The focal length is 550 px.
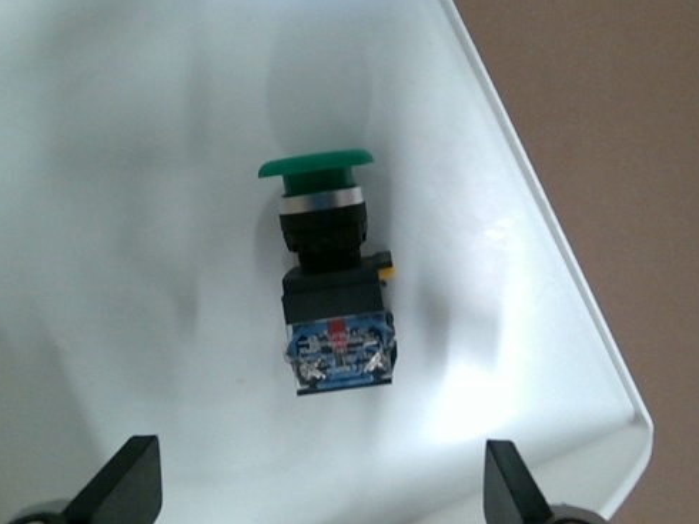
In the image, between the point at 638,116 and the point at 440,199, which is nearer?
the point at 440,199

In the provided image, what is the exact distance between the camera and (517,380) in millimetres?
214

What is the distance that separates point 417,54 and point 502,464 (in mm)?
145

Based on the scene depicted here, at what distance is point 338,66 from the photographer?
8.03 inches

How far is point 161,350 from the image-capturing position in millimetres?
219

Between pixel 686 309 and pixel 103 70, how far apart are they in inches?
10.53

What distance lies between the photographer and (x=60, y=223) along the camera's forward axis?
0.705 ft

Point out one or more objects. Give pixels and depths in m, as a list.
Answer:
- button (327, 273): 0.182 m

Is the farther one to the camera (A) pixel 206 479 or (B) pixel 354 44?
(A) pixel 206 479

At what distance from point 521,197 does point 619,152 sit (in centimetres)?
6.9

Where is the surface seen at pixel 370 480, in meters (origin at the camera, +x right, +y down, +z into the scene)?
(0.008, 0.087, 0.220)

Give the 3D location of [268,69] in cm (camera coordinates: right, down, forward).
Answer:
(-3.0, -7.2, 20.5)

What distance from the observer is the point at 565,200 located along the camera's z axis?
0.787ft

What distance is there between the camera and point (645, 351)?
0.248 meters

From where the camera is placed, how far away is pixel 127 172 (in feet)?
0.694

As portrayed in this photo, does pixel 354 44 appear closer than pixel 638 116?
Yes

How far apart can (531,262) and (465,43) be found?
0.287 ft

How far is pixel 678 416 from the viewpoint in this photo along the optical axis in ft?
0.832
